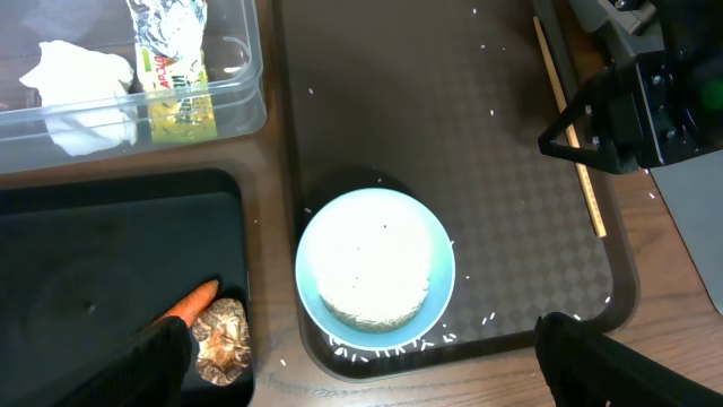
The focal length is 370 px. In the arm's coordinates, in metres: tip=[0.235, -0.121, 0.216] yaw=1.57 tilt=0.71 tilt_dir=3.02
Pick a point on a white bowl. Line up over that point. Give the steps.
White bowl: at (375, 266)
Spot straight below the gripper: (334, 308)
Error right in the picture ≈ 0.034 m
Error up in the picture ≈ 0.034 m
Picture right, in the arm's axes = (cos(yaw), sin(yaw)) = (cos(1.57), sin(1.57)) = (0.001, 1.000)
Picture up, in the arm's axes = (-sin(yaw), cos(yaw)) = (-1.000, 0.001)
Move = error right × picture right + error up × picture up = 0.034 × (0.001, 1.000) + 0.034 × (-1.000, 0.001) = (-0.034, 0.034) m
New position = tip + move = (0.235, -0.121) + (-0.034, 0.034) = (0.201, -0.087) m
Length of the move = √((-0.034)² + 0.034²) = 0.048 m
Already lined up (within 0.02 m)? 0.048 ≥ 0.02, so no
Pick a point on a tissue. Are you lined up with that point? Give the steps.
Tissue: at (73, 84)
Spot straight below the gripper: (334, 308)
Error right in the picture ≈ -0.230 m
Error up in the picture ≈ 0.184 m
Picture right, in the arm's axes = (cos(yaw), sin(yaw)) = (cos(1.57), sin(1.57)) = (0.001, 1.000)
Picture up, in the arm's axes = (-sin(yaw), cos(yaw)) = (-1.000, 0.001)
Move = error right × picture right + error up × picture up = -0.230 × (0.001, 1.000) + 0.184 × (-1.000, 0.001) = (-0.184, -0.230) m
New position = tip + move = (0.235, -0.121) + (-0.184, -0.230) = (0.051, -0.351) m
Length of the move = √((-0.184)² + (-0.230)²) = 0.295 m
Lined up (within 0.02 m)? 0.295 ≥ 0.02, so no
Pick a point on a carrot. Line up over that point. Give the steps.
Carrot: at (186, 304)
Spot straight below the gripper: (334, 308)
Error right in the picture ≈ -0.113 m
Error up in the picture ≈ 0.001 m
Picture right, in the arm's axes = (cos(yaw), sin(yaw)) = (cos(1.57), sin(1.57)) = (0.001, 1.000)
Picture up, in the arm's axes = (-sin(yaw), cos(yaw)) = (-1.000, 0.001)
Move = error right × picture right + error up × picture up = -0.113 × (0.001, 1.000) + 0.001 × (-1.000, 0.001) = (-0.001, -0.113) m
New position = tip + move = (0.235, -0.121) + (-0.001, -0.113) = (0.234, -0.234) m
Length of the move = √((-0.001)² + (-0.113)²) = 0.113 m
Already lined up (within 0.02 m)? 0.113 ≥ 0.02, so no
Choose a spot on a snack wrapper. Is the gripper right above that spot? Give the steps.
Snack wrapper: at (171, 57)
Spot straight below the gripper: (334, 308)
Error right in the picture ≈ -0.141 m
Error up in the picture ≈ 0.198 m
Picture right, in the arm's axes = (cos(yaw), sin(yaw)) = (cos(1.57), sin(1.57)) = (0.001, 1.000)
Picture up, in the arm's axes = (-sin(yaw), cos(yaw)) = (-1.000, 0.001)
Move = error right × picture right + error up × picture up = -0.141 × (0.001, 1.000) + 0.198 × (-1.000, 0.001) = (-0.198, -0.141) m
New position = tip + move = (0.235, -0.121) + (-0.198, -0.141) = (0.037, -0.262) m
Length of the move = √((-0.198)² + (-0.141)²) = 0.243 m
Lined up (within 0.02 m)? 0.243 ≥ 0.02, so no
